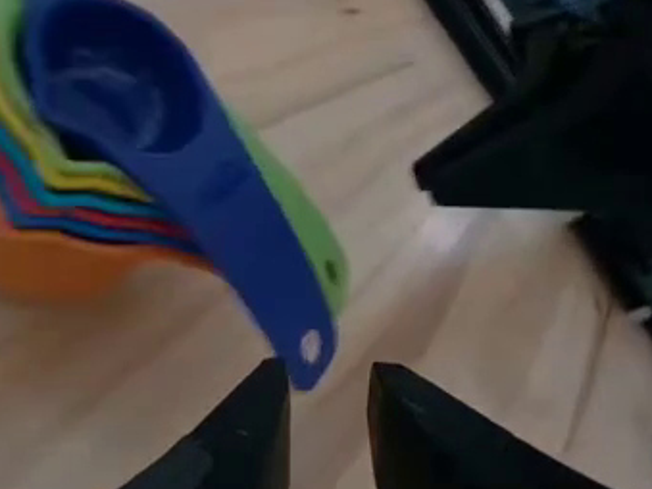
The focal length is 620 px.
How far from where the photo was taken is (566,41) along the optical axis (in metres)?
0.245

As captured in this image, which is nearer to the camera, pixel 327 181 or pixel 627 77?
pixel 627 77

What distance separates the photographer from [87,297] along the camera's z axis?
207mm

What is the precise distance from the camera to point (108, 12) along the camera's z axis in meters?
0.173

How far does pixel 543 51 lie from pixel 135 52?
16.0 cm

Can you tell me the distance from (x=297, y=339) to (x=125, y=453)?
6.9cm

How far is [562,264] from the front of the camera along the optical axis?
50.9cm

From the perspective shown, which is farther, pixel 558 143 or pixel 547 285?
pixel 547 285

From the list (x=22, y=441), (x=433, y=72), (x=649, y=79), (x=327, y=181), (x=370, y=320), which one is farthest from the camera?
(x=433, y=72)

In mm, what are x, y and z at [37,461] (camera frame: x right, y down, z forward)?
(-85, 64, 174)

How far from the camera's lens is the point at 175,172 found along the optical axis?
162 mm

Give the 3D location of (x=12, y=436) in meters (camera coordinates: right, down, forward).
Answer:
(-0.092, 0.056, 0.173)

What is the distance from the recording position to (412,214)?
38.2 cm

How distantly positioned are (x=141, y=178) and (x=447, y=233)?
278 millimetres

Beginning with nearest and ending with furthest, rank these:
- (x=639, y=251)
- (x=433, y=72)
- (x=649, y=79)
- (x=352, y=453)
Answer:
(x=649, y=79) < (x=352, y=453) < (x=433, y=72) < (x=639, y=251)

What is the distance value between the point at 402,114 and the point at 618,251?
0.835ft

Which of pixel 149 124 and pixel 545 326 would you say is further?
pixel 545 326

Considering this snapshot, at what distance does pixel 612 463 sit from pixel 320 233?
1.078 ft

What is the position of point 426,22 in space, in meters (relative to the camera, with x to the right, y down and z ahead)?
(0.081, -0.183, 0.532)

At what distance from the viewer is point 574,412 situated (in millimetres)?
415

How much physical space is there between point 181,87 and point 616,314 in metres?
0.470

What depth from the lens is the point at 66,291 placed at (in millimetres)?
191

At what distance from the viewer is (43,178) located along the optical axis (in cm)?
14.1
